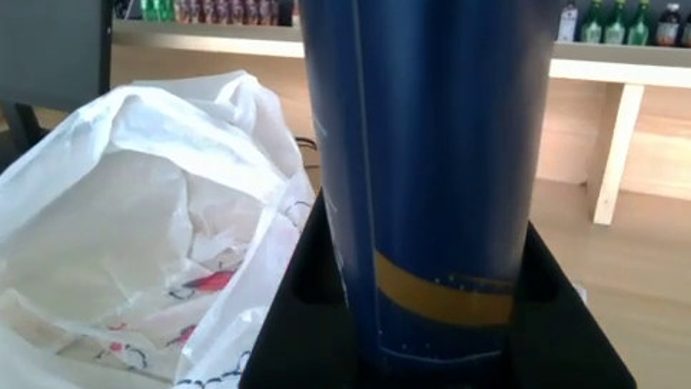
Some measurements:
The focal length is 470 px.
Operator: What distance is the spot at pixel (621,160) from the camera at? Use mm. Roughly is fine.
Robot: 467
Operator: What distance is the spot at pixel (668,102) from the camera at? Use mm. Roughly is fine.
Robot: 495
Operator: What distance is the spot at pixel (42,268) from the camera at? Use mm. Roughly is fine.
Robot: 376
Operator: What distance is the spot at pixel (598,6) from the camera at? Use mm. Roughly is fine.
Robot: 1636
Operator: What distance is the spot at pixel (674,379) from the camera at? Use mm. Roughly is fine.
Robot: 302
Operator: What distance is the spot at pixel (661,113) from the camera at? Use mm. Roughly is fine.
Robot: 503
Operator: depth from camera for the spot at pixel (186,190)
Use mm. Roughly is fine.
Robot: 476
